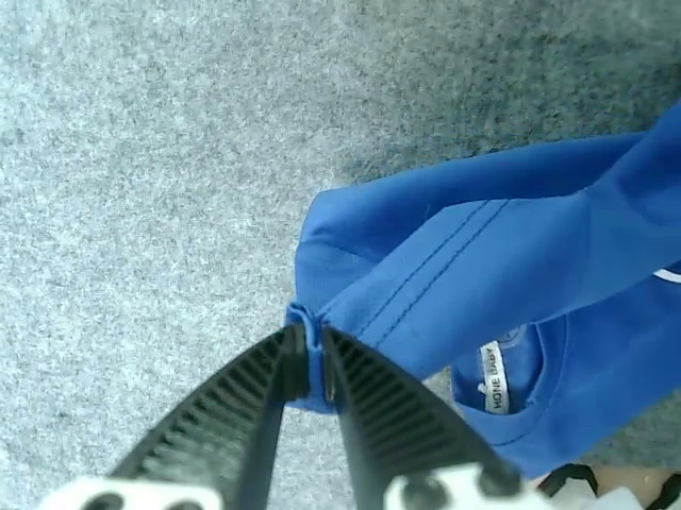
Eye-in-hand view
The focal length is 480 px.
Query: Report the point-to-point distance between the neck label seen at (x=492, y=376) and point (x=146, y=448).
Result: The vector from the neck label seen at (x=492, y=376) to point (x=146, y=448) has a length of 16.0 cm.
Query: What's the range from the camera to the neck label seen at (x=492, y=376)?
Result: The camera sees the neck label seen at (x=492, y=376) at a depth of 20.9 cm.
Query: Estimate the distance that separates point (x=603, y=478) and point (x=244, y=453).
Result: The estimated distance from point (x=244, y=453) to point (x=603, y=478) is 23.9 cm.
Query: Depth of point (x=146, y=448) from the viewer?
Result: Looking through the camera, point (x=146, y=448) is about 8.5 cm away.
Query: Relative to the camera, is point (x=260, y=437) nearer than point (x=603, y=478)? Answer yes or no.
Result: Yes
Query: How far does point (x=530, y=89) lie from the point of view of this shot?
Result: Point (x=530, y=89) lies at roughly 20.7 cm from the camera.
Query: Distance of point (x=46, y=95) relative to point (x=260, y=437)?
Result: The Euclidean distance from point (x=260, y=437) to point (x=46, y=95) measures 22.3 cm.
Query: What's the range from the camera to point (x=244, y=453)?
Result: Measured from the camera, point (x=244, y=453) is 8.4 cm away.
